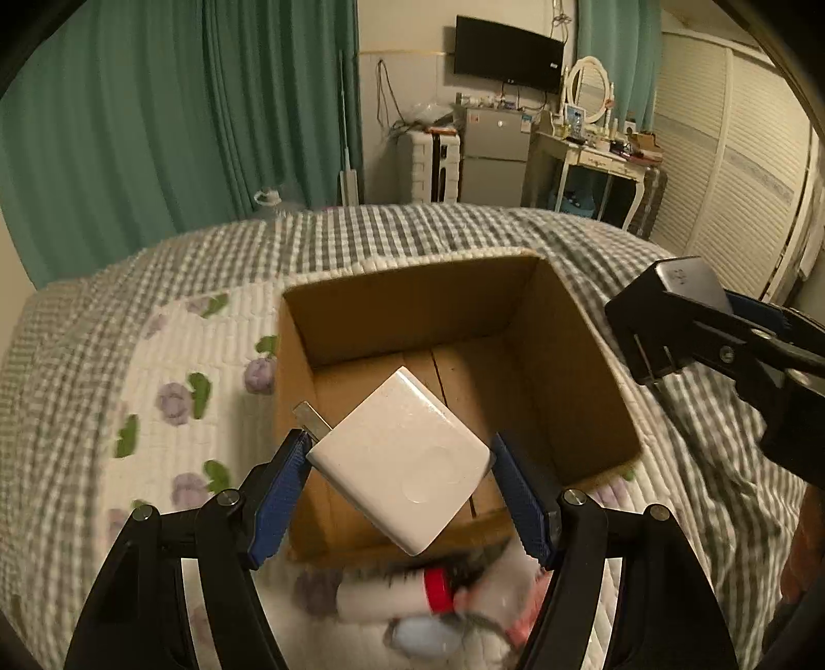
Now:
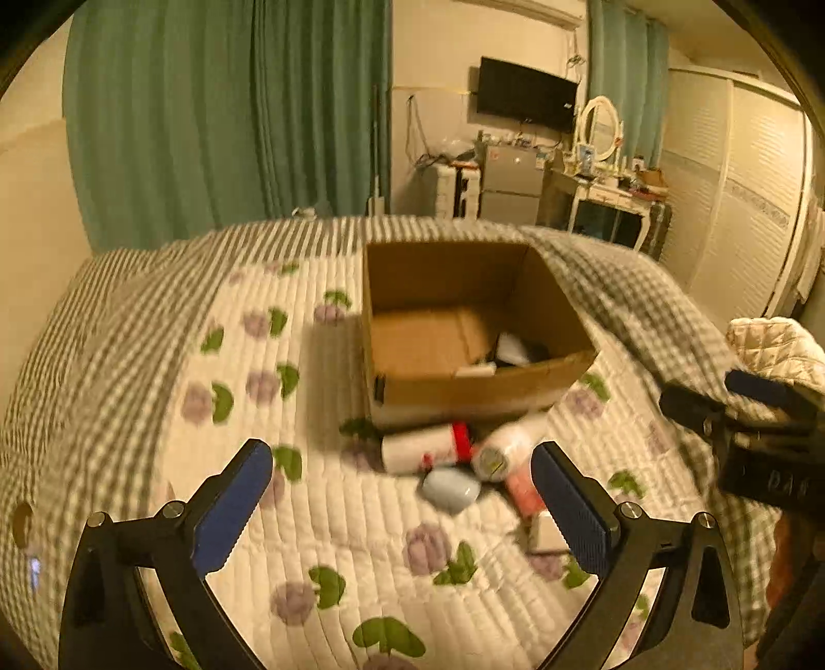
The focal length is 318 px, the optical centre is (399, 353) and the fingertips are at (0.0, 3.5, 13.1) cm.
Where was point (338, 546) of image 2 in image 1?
out of view
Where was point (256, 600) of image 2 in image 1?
out of view
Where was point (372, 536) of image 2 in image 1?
out of view
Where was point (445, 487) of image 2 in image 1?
[419, 644]
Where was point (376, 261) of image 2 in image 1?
[306, 307]
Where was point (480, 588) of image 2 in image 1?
out of view
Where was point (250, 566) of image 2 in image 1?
out of view
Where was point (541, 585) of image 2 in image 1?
out of view
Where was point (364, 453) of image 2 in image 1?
[320, 593]
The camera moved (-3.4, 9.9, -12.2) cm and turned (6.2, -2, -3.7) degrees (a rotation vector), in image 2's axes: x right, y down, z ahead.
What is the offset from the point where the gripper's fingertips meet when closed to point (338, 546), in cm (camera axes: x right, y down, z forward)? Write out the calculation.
Same point in image 1: out of view, so can't triangulate
Estimated depth ≈ 22.1 cm
Right of the camera ≈ -5.0 cm
Down from the camera ≈ 15.8 cm
Offset = (right, down, depth) − fingertips = (-5.0, 15.8, 22.1) − (0.0, 3.5, 13.1) = (-5.0, 12.3, 9.0) cm
Would the fingertips close on that exact spot? no
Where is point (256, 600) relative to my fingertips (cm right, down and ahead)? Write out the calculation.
Same point in image 1: out of view, so can't triangulate
Estimated depth ≈ 17.4 cm
Right of the camera ≈ -11.4 cm
Down from the camera ≈ 19.6 cm
Offset = (right, down, depth) − fingertips = (-11.4, 19.6, 17.4) − (0.0, 3.5, 13.1) = (-11.4, 16.1, 4.3) cm
Would the fingertips close on that exact spot? no
